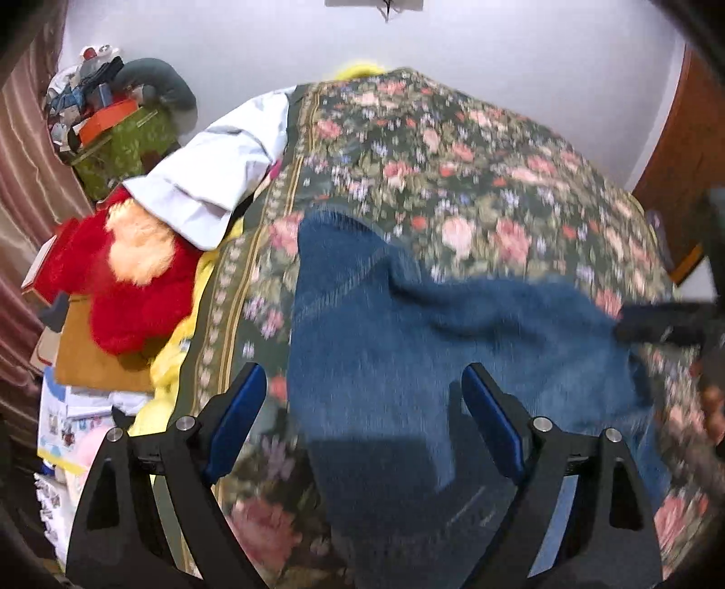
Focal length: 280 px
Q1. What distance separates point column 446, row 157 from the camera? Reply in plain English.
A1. Roughly 44.9 cm from the viewpoint.

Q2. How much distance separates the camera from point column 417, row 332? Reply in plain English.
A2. 14.8 cm, roughly.

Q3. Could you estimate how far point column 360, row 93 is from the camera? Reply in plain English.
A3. I'd estimate 47.8 cm.

